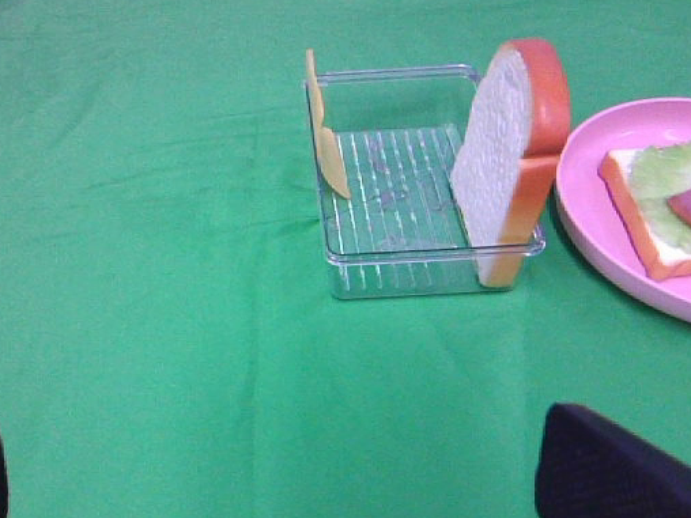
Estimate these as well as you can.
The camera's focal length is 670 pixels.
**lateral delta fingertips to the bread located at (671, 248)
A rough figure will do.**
26cm right to line up with the bread located at (671, 248).

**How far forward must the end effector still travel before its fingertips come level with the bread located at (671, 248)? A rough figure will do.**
Approximately 31cm.

